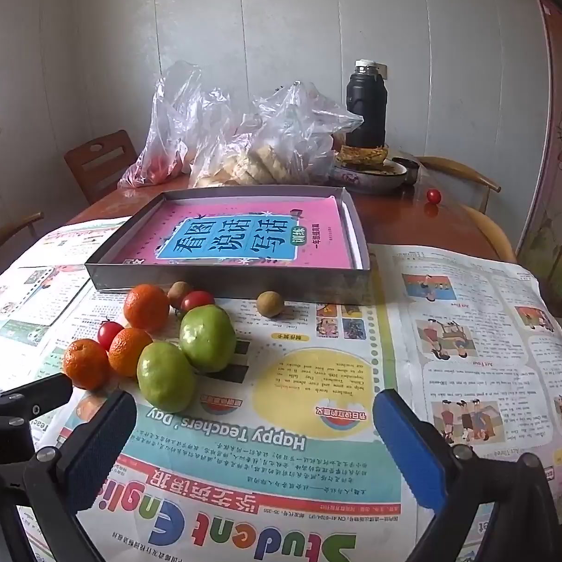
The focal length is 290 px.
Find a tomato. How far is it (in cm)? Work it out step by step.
Location: (198, 298)
Edge pixels: (181, 304), (211, 295)
Size in pixels = √((211 − 181)² + (304 − 295)²) = 31 px
True size ≈ 2.7 cm
Depth = focal length × true size / size in pixels = 290 × 2.7 / 31 = 25.3 cm
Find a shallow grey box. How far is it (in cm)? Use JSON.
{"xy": [325, 285], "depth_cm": 24.9}
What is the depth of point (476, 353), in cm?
20.3
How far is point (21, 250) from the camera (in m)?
0.821
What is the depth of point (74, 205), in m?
1.121
